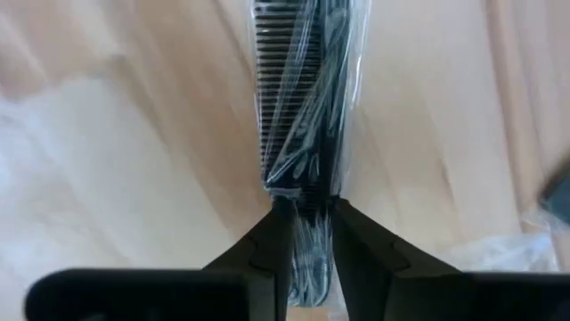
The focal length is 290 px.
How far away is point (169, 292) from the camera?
0.115ft

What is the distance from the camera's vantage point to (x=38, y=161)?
104 millimetres

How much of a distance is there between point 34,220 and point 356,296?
4.80 inches

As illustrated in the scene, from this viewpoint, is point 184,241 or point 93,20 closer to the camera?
point 93,20

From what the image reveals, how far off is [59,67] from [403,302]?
4.69 inches

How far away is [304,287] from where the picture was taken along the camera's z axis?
11.5cm

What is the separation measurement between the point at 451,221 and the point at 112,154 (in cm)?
13.3

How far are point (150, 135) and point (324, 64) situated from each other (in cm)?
6.5

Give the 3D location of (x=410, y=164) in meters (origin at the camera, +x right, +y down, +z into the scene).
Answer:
(0.047, 0.001, 0.108)

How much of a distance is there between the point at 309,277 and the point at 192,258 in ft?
0.157

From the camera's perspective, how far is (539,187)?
11.2 centimetres

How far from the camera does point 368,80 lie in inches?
3.85

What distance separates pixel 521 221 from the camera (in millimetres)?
116

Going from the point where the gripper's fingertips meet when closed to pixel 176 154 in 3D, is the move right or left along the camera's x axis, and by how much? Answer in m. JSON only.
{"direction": "left", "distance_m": 0.050}

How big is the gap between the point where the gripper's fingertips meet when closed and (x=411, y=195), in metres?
0.039

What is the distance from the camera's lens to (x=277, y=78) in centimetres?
9.5

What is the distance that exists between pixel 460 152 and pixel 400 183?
25mm

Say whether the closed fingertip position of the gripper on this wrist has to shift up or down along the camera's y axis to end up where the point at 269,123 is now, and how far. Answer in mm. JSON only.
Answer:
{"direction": "up", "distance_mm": 31}

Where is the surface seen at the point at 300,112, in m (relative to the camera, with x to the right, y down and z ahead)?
(0.005, -0.016, 0.097)

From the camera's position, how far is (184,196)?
0.359 ft

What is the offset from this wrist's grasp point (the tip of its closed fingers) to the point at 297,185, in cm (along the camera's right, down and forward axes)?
(-0.6, -1.0, -0.6)

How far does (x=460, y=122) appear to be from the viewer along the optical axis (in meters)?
0.103

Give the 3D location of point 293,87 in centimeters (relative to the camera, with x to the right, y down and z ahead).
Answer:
(0.3, -2.4, 9.5)

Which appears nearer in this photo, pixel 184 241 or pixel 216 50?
pixel 216 50

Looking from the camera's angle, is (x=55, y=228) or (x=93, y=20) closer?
(x=93, y=20)
